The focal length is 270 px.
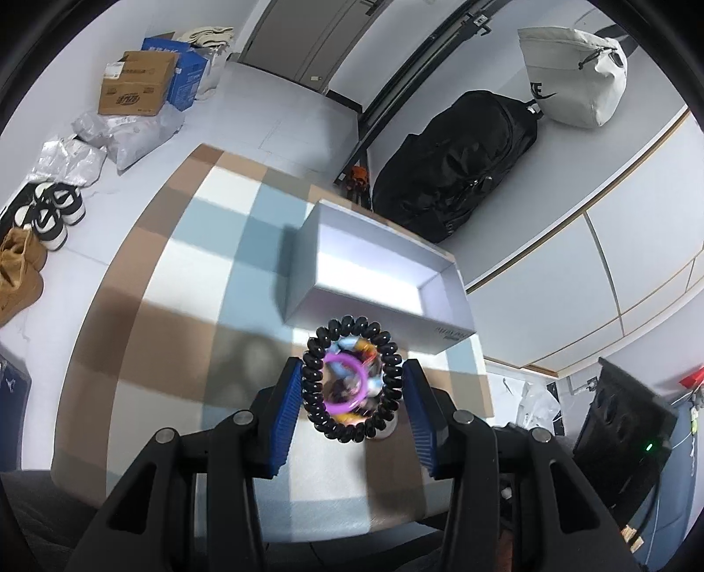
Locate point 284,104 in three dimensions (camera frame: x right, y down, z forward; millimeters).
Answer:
(-434, -1278, 1394)

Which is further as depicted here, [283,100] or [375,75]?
[375,75]

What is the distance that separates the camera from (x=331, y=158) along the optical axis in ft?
4.24

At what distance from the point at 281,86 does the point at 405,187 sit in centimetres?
182.7

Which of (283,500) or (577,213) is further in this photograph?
(577,213)

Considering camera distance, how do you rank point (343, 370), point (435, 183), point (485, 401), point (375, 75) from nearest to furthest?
1. point (343, 370)
2. point (485, 401)
3. point (435, 183)
4. point (375, 75)

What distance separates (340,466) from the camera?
17.9 centimetres

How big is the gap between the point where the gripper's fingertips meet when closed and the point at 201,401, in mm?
106

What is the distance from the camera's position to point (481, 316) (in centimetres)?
65.9

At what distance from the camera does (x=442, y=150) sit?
47.7 centimetres

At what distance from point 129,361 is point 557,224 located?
2.008 ft

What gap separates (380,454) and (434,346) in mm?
129

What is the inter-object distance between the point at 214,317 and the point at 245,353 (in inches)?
1.46

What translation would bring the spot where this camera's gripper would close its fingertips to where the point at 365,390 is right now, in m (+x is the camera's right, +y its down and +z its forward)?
(0.010, 0.028, 0.053)

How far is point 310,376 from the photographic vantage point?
111mm

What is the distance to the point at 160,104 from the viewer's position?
599 mm

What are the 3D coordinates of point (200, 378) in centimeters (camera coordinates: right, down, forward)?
(-10.3, 5.3, 15.9)

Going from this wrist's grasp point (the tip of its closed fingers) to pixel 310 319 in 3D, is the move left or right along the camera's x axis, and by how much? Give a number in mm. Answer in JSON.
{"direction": "left", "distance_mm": 32}

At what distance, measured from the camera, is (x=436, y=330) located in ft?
0.80

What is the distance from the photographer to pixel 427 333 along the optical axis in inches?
9.71

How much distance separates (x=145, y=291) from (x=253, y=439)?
0.16 metres

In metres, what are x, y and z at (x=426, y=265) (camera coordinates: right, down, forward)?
(0.088, -0.041, 0.310)

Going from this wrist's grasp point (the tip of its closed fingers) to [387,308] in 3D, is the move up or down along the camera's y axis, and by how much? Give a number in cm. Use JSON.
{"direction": "up", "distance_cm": 2.8}

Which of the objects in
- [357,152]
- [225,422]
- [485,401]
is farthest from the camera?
[357,152]

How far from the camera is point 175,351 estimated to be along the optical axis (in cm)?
15.7

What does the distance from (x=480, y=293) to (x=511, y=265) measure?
10.9 cm

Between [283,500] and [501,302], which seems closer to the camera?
[283,500]
